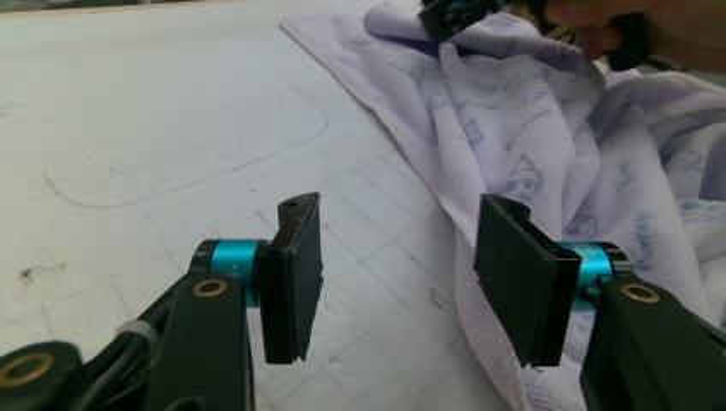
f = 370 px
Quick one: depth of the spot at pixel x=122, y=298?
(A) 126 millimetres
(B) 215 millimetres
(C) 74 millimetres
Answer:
(A) 126 millimetres
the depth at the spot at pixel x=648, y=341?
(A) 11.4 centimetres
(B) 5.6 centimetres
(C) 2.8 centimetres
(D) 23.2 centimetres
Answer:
(B) 5.6 centimetres
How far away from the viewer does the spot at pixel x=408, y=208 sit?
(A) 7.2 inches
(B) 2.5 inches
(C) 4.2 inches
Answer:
(A) 7.2 inches
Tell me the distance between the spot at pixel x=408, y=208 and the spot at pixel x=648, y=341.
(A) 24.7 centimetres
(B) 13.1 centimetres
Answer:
(B) 13.1 centimetres
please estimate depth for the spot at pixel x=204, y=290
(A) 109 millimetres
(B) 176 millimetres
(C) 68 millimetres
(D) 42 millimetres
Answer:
(C) 68 millimetres
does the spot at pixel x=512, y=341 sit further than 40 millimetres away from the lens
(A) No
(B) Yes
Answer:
(B) Yes
